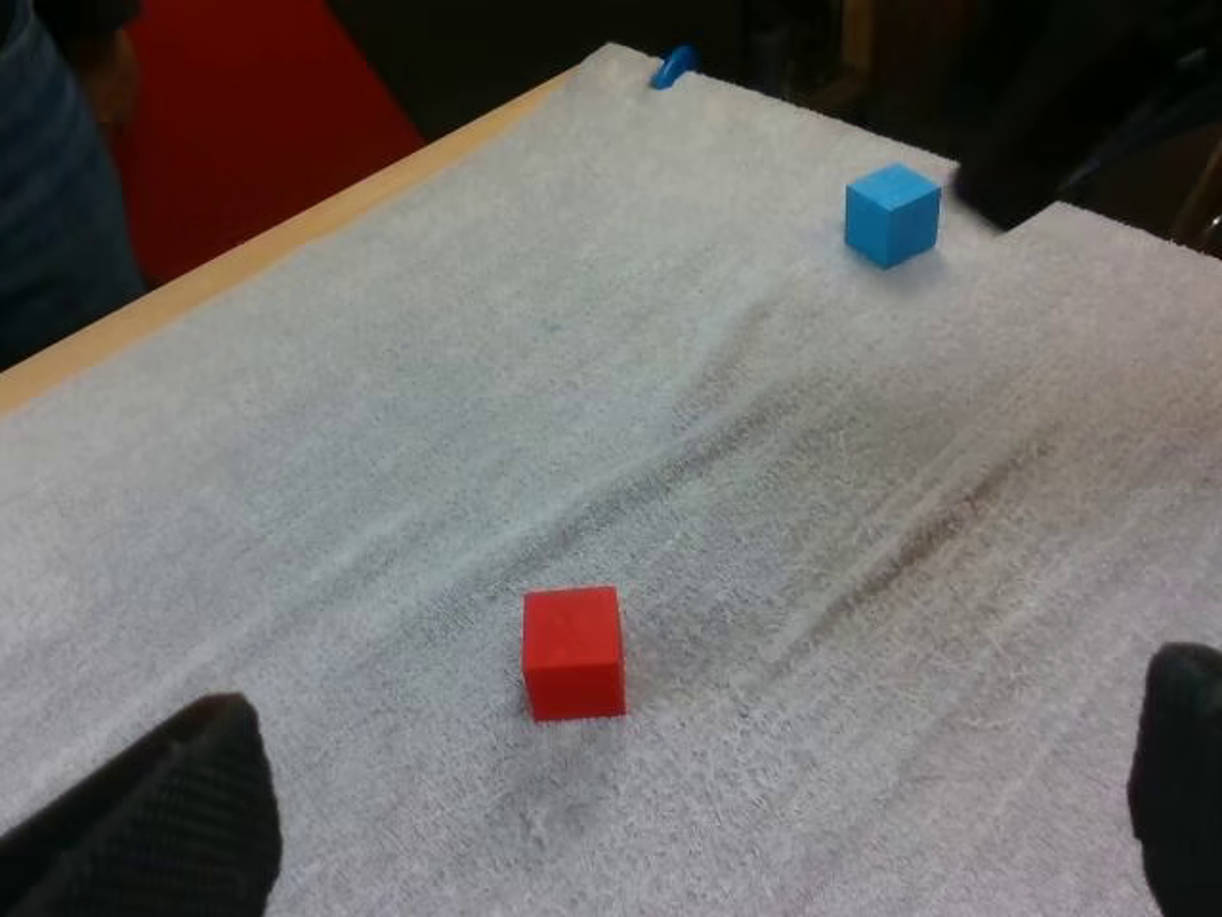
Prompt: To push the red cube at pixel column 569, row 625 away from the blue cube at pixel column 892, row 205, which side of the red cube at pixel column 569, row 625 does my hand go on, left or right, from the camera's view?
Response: right

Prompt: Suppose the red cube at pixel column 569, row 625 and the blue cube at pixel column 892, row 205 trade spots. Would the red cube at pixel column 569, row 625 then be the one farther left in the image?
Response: no

